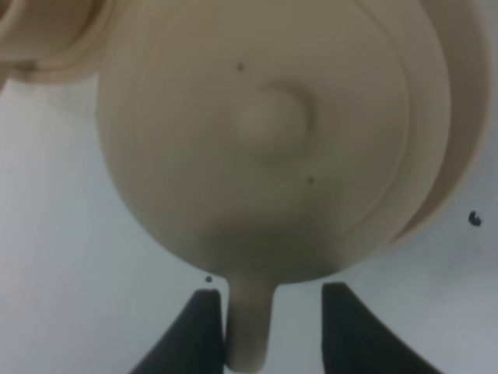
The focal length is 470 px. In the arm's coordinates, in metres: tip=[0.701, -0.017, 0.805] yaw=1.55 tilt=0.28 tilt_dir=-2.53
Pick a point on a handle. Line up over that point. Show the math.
Handle: pixel (251, 295)
Where the gripper would land: (266, 310)
Offset right in the picture ~ -0.002 m
Offset up in the picture ~ 0.009 m
Picture right, in the arm's axes = (cos(yaw), sin(yaw)) = (cos(1.55), sin(1.55)) = (0.021, 1.000)
Picture up, in the arm's axes = (-sin(yaw), cos(yaw)) = (-1.000, 0.021)
Move = offset right * picture right + offset up * picture up = -0.002 * (0.021, 1.000) + 0.009 * (-1.000, 0.021) = (-0.009, -0.002) m
New position = tip + move = (0.701, -0.017) + (-0.009, -0.002) = (0.692, -0.019) m
Length of the move = sqrt((-0.009)**2 + (-0.002)**2) = 0.009 m
Lined up before the move (within 0.02 m)? 0.009 < 0.02, so yes
